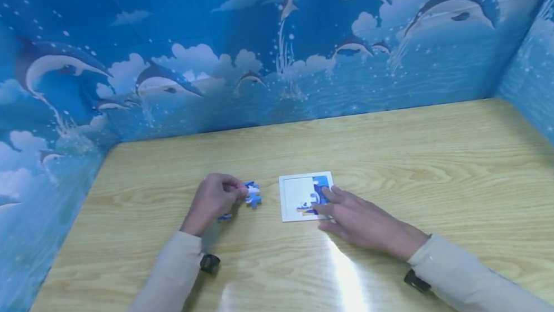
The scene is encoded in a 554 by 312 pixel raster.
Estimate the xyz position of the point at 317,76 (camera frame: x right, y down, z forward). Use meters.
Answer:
(0.087, -0.193, 0.576)

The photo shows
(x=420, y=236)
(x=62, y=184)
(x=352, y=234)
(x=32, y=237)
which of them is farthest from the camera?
(x=62, y=184)

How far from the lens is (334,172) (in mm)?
570

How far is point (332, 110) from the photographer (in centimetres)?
66.2

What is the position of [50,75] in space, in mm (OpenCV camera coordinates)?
(-464, -182, 502)

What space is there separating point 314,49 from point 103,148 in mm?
604

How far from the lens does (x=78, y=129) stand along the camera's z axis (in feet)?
1.865

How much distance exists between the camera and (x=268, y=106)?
24.76 inches

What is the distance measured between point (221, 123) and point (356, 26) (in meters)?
0.393

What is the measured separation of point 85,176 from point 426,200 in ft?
2.430

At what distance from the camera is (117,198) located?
605 millimetres

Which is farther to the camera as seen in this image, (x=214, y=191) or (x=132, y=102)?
(x=132, y=102)

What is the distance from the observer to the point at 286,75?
0.553 m

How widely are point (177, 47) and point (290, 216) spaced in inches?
16.64

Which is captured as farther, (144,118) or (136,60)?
(144,118)

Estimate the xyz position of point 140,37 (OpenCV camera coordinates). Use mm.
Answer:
(-264, -253, 479)

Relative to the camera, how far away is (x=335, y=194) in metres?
0.517

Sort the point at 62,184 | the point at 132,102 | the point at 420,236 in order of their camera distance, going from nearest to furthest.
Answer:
the point at 420,236 → the point at 62,184 → the point at 132,102

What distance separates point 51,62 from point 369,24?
0.631 m

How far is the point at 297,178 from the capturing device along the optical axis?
1.857 ft

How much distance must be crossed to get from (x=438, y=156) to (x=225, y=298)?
498 millimetres

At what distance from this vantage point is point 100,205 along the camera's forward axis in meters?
0.597

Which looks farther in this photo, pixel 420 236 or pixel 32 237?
pixel 32 237
